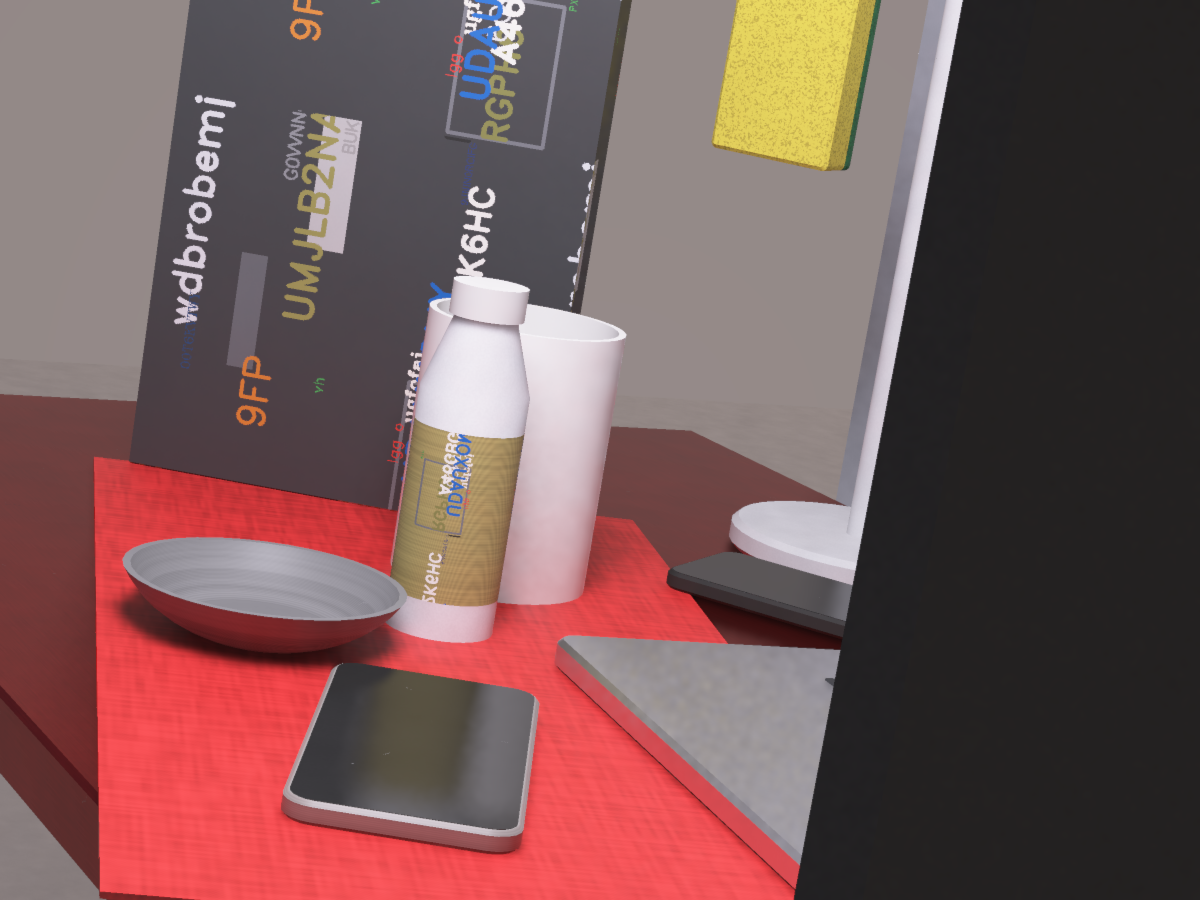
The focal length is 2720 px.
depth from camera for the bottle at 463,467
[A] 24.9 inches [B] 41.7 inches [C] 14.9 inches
[B] 41.7 inches

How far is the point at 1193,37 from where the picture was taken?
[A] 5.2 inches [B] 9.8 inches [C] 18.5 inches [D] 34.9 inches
[C] 18.5 inches

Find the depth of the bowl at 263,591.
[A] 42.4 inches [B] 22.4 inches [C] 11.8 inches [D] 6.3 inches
[A] 42.4 inches

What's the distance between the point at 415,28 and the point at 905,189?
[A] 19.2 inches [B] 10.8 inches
[A] 19.2 inches

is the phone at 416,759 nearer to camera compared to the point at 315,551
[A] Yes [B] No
[A] Yes

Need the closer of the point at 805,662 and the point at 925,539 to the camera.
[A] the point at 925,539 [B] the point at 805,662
[A] the point at 925,539

